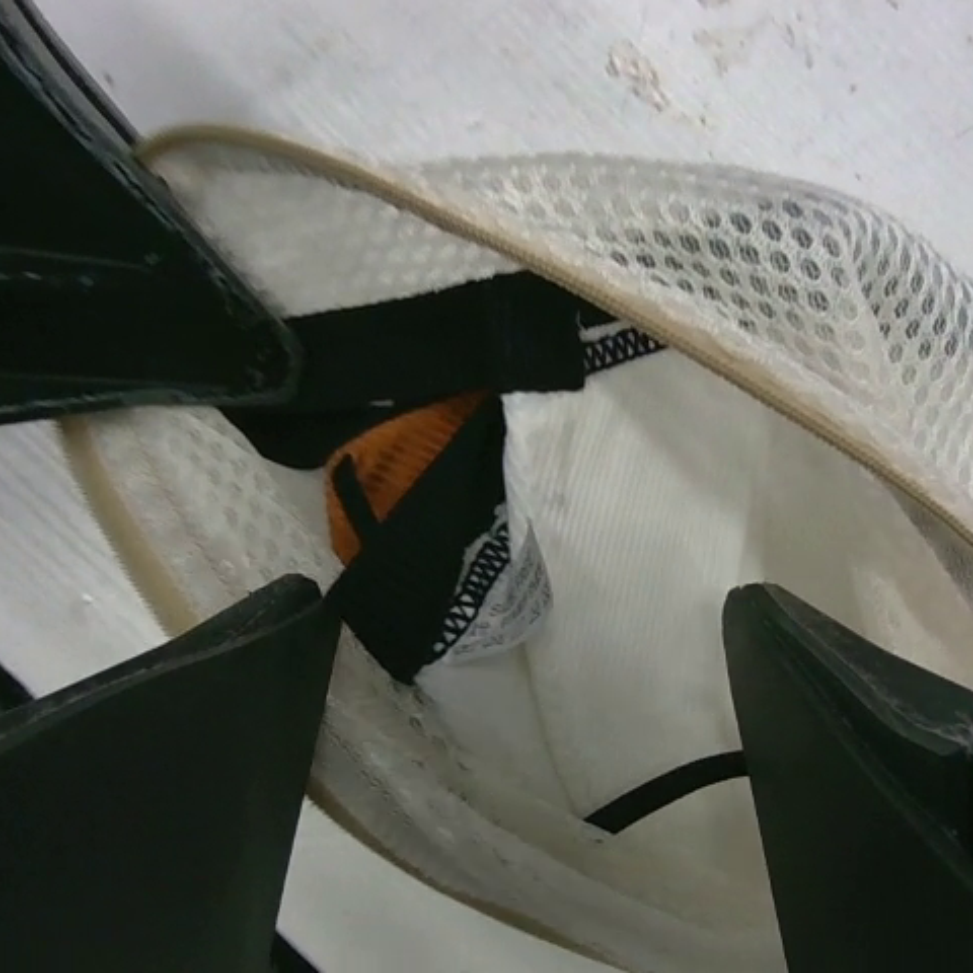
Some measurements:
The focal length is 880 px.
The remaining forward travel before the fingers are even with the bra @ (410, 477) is 2.3 centimetres.
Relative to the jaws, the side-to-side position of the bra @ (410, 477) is 2.1 centimetres to the left.
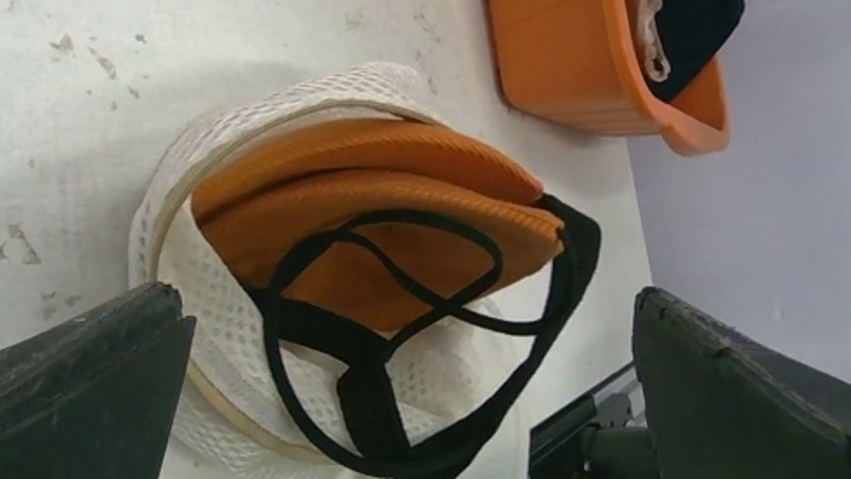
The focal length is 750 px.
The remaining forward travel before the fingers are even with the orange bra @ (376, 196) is 6.4 centimetres.
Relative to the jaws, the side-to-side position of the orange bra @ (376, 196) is 1.2 centimetres to the left.
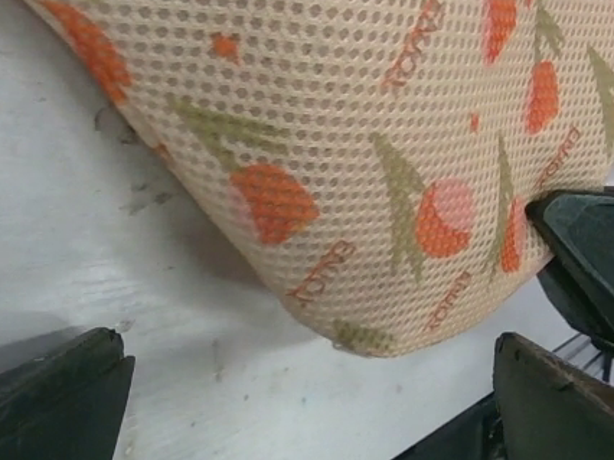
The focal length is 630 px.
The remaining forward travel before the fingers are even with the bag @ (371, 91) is 2.9 centimetres.
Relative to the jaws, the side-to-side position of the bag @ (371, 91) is 1.4 centimetres to the right.
